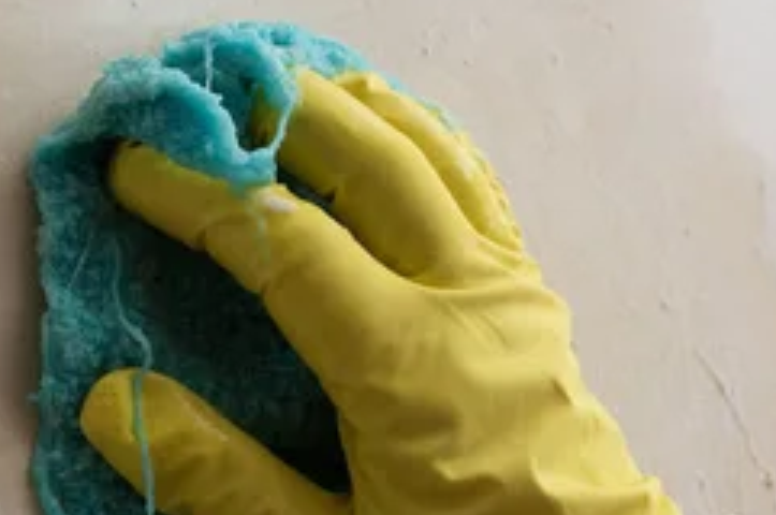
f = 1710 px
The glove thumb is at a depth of 42.1 cm.
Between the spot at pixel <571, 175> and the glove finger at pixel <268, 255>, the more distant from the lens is the spot at pixel <571, 175>.
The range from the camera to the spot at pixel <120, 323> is 42.8 cm.
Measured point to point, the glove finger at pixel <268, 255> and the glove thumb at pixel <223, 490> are 5.9 cm apart.
